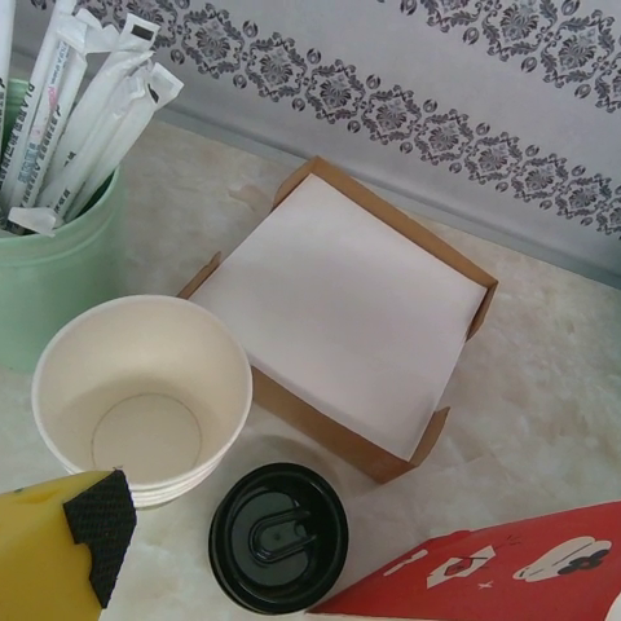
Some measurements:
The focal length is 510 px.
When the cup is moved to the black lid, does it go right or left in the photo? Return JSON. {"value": "right"}
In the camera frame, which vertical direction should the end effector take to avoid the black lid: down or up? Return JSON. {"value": "up"}
